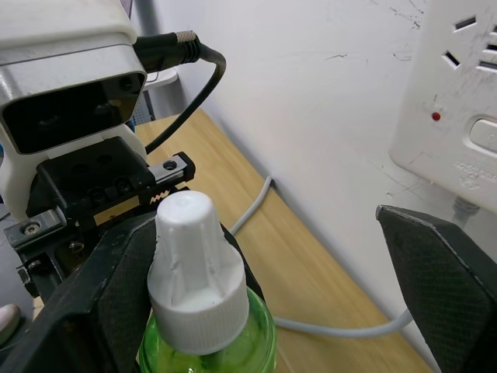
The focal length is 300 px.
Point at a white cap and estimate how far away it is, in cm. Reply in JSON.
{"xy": [197, 289], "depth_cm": 7.7}
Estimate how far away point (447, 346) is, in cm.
6.9
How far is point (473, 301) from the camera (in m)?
0.061
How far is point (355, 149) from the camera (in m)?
0.265
